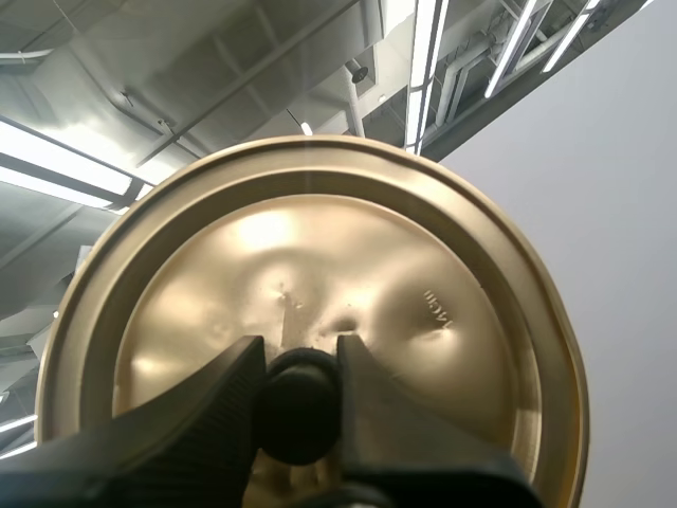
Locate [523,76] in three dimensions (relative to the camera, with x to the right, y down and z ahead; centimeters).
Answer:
(92.0, -91.6, 212.1)

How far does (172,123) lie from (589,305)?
1.150 m

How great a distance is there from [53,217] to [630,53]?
1428 mm

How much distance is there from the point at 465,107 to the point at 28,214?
1.907 metres

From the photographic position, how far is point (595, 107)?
0.335 m

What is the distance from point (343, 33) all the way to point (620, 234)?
3.587ft

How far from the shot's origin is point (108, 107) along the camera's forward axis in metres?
1.032

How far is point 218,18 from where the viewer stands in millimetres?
970

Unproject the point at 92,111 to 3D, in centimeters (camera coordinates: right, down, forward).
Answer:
(-63.8, -35.6, 102.6)

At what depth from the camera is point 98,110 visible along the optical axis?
1.028 m

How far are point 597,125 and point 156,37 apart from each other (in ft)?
3.194

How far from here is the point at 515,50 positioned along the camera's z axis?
65.00 inches

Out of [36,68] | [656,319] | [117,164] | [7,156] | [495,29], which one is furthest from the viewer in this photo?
[495,29]

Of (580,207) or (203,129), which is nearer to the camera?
(580,207)

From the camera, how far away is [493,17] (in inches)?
64.83

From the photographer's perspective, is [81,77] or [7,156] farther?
[81,77]

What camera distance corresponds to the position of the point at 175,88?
1.067 meters

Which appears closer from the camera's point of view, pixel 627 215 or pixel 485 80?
pixel 627 215

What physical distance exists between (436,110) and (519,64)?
49.1 cm

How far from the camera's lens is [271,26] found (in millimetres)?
1053

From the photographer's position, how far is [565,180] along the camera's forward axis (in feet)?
1.064

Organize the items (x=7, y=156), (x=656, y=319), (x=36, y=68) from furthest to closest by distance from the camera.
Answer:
(x=36, y=68), (x=7, y=156), (x=656, y=319)

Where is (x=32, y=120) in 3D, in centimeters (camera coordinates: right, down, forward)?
(-76.3, -32.3, 99.1)
